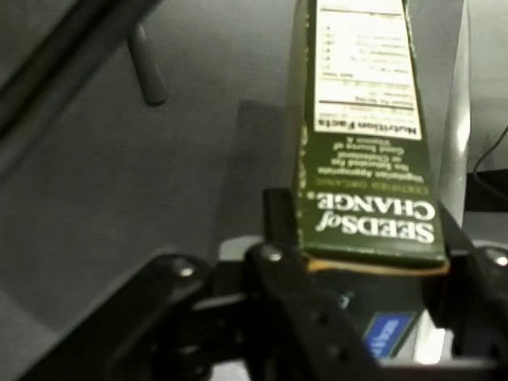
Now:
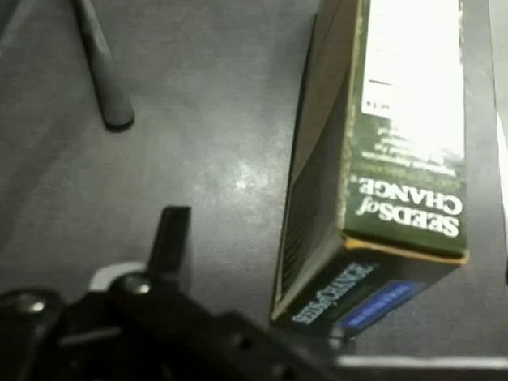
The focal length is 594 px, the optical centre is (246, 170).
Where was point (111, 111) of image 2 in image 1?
[151, 91]
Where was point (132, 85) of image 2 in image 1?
[165, 64]
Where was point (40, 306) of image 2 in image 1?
on the gripper
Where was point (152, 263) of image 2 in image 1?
on the gripper
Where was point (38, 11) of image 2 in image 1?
out of view
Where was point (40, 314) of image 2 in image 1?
on the gripper
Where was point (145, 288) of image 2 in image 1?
on the gripper
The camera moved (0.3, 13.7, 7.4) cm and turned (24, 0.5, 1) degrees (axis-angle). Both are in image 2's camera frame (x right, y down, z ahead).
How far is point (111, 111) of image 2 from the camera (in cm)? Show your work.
Match in image 1: (151, 91)
Lens distortion: small
Corrected for the turn = (151, 91) rotated by (-24, -0.5, -1) degrees = (143, 347)
Parallax in y = 347 - 111 = 236 px
Pixels from centre = 347 - 170 = 177 px
Depth = (focal length * move down - pixels from centre * move ahead) / parallax = (594 * 13.7 - 177 * 7.4) / 236 = (8137.8 - 1309.8) / 236 = 6828 / 236 = 28.9 cm
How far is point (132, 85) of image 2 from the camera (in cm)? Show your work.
Match in image 1: (165, 64)
Lens distortion: small
Corrected for the turn = (165, 64) rotated by (-24, -0.5, -1) degrees = (159, 318)
Parallax in y = 318 - 85 = 233 px
Pixels from centre = 318 - 170 = 148 px
Depth = (focal length * move down - pixels from centre * move ahead) / parallax = (594 * 13.7 - 148 * 7.4) / 233 = (8137.8 - 1095.2) / 233 = 7042.6 / 233 = 30.2 cm
